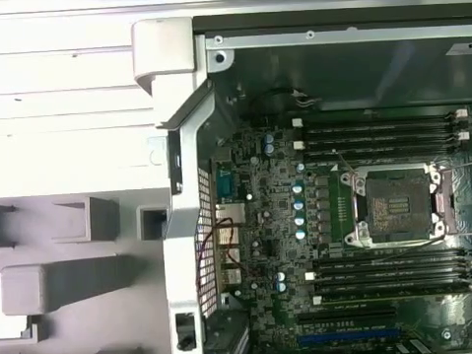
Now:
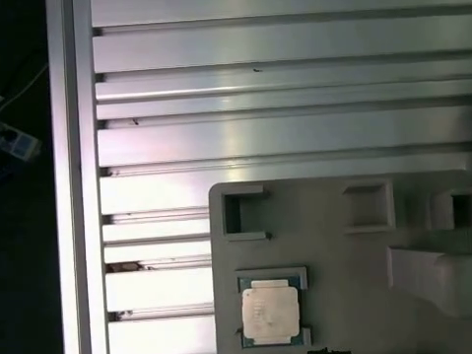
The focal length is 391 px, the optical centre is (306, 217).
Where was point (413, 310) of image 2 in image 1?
[135, 309]
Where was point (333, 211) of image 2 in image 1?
[67, 222]
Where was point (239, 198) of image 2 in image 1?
out of view
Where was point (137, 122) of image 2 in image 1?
out of view
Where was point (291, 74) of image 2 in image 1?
[41, 103]
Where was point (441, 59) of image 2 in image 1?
hidden
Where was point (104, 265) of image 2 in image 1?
out of view
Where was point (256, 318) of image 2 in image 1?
out of view
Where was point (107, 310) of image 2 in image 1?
out of view
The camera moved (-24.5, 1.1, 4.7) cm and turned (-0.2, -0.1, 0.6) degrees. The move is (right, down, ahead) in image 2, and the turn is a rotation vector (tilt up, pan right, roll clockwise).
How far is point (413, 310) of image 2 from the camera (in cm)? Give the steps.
Same point in image 1: (135, 309)
Lens distortion: small
Without the rotation = (135, 309) rotated by (0.2, 0.1, -0.6) degrees = (137, 309)
Shift in x = 137 - 413 = -276 px
Pixels from centre = 137 - 306 = -169 px
Depth = (focal length * move right - pixels from centre * move ahead) / shift = (391 * (-24.5) - (-169) * 4.7) / (-276) = (-9579.5 - (-794.3)) / (-276) = -8785.2 / (-276) = 31.8 cm
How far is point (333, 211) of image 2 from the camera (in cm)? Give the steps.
Same point in image 1: (67, 222)
Lens distortion: small
Without the rotation = (67, 222) rotated by (0.2, 0.1, -0.6) degrees = (68, 223)
Shift in x = 68 - 333 = -265 px
Pixels from centre = 68 - 306 = -238 px
Depth = (focal length * move right - pixels from centre * move ahead) / shift = (391 * (-24.5) - (-238) * 4.7) / (-265) = (-9579.5 - (-1118.6)) / (-265) = -8460.9 / (-265) = 31.9 cm
